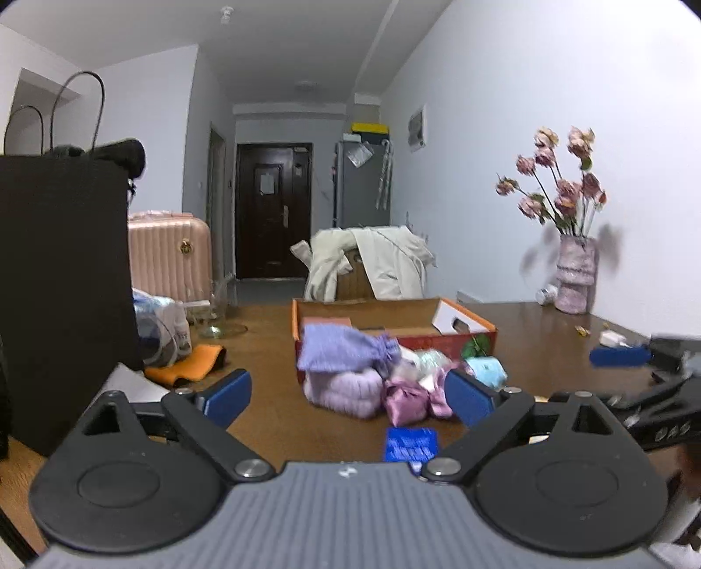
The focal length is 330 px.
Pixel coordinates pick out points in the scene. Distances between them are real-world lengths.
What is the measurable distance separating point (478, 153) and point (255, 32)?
2313 millimetres

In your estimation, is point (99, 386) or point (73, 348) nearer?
point (73, 348)

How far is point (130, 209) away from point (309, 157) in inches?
115.52

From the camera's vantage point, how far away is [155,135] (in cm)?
234.4

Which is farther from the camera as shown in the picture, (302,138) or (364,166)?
(302,138)

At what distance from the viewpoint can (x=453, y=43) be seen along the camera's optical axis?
5.172 feet

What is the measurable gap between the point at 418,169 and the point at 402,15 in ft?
4.246

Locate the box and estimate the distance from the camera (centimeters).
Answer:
(443, 317), 68.9 centimeters

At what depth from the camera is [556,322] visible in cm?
75.7

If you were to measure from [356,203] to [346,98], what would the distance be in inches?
76.74

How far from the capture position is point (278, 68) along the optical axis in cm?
300.9

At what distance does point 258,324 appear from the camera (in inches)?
28.23

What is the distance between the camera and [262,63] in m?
2.823

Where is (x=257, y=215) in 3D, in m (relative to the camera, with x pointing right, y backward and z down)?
(-1.404, -4.769, -1.176)

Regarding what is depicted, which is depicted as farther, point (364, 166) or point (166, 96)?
point (364, 166)

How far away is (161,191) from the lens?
2.481 metres

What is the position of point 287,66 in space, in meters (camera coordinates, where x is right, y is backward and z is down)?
(-0.698, -2.963, -2.515)

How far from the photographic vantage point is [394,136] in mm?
3046
